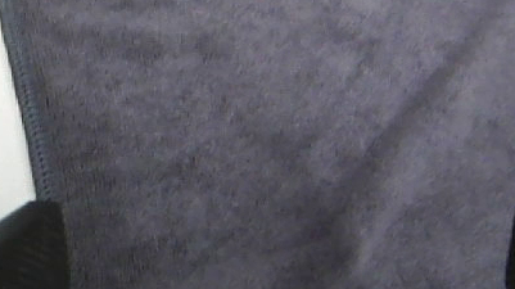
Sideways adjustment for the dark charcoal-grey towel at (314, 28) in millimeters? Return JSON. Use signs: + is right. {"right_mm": 13}
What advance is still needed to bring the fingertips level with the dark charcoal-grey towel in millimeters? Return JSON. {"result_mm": 153}
